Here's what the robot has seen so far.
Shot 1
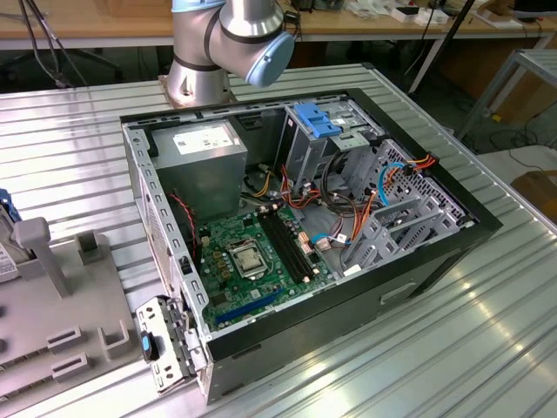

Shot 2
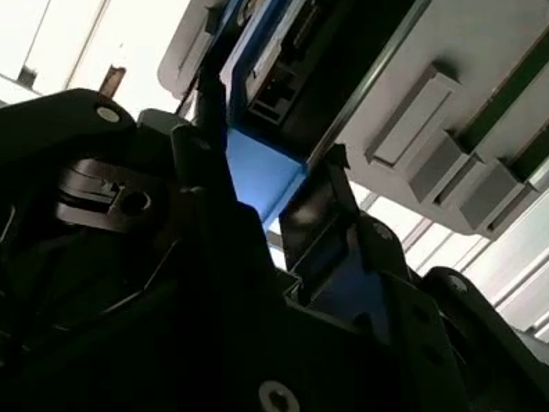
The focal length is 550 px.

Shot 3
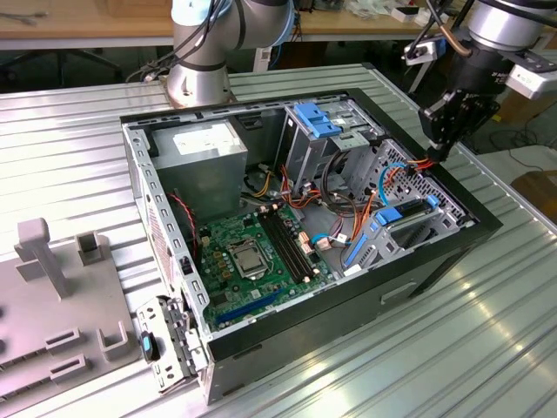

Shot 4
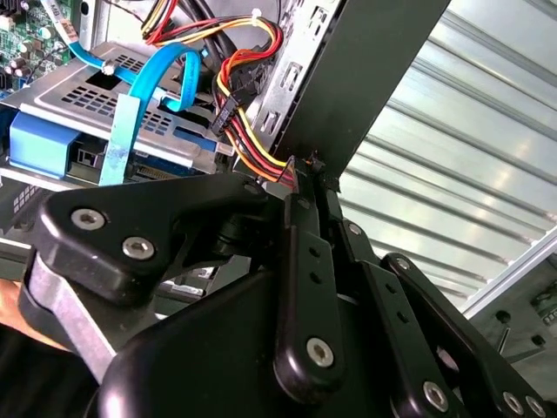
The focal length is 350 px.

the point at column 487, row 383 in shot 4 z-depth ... 81 mm
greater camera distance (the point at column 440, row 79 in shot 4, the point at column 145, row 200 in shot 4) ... the point at column 440, row 79 in shot 4
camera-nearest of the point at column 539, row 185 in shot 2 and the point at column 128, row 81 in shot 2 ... the point at column 128, row 81 in shot 2
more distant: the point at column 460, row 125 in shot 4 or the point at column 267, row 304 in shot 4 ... the point at column 460, row 125 in shot 4
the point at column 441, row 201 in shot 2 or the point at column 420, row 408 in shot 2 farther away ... the point at column 441, row 201 in shot 2
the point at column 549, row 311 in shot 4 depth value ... 1908 mm
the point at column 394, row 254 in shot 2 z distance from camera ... 119 mm
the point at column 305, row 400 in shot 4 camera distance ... 60 mm
